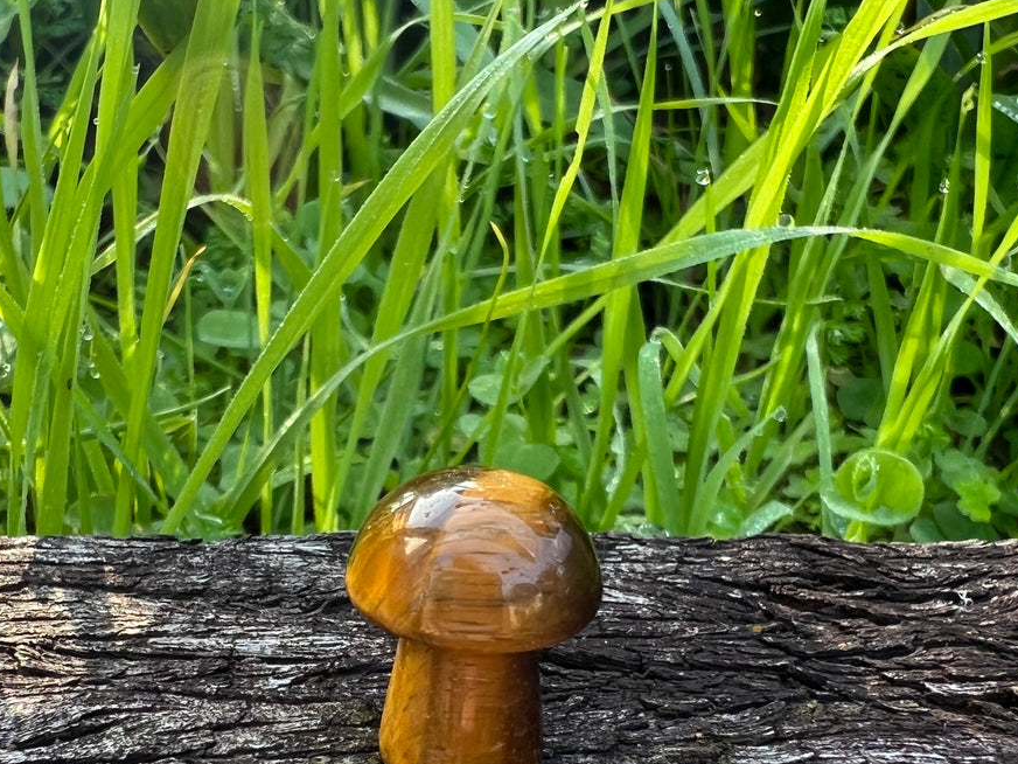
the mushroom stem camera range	16.3 cm
